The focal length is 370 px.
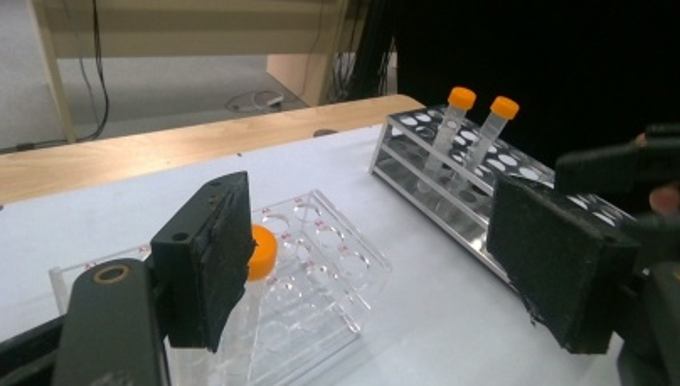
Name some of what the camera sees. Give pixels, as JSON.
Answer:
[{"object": "clear rack", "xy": [313, 268]}]

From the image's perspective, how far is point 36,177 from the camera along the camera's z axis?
32.8 centimetres

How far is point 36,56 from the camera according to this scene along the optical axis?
188.0cm

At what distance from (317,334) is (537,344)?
0.572 feet

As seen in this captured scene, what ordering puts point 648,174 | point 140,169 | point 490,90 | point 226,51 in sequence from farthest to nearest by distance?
point 226,51 → point 490,90 → point 140,169 → point 648,174

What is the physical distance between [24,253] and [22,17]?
9.503 feet

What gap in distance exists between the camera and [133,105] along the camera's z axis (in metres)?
1.720

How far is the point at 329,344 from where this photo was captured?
0.803 ft

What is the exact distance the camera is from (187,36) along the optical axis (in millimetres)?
1404

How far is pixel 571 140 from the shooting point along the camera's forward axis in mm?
1053

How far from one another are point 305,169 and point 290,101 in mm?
1763

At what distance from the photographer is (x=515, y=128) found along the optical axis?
1.176m

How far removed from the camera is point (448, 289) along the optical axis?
1.014 ft

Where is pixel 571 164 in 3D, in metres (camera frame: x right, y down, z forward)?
(0.120, -0.015, 0.190)

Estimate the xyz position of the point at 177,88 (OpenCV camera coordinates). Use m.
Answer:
(-0.877, -0.564, 1.950)

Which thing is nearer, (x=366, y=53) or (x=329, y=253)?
(x=329, y=253)

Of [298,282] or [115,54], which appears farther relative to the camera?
[115,54]

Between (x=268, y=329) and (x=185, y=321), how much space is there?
0.111 meters
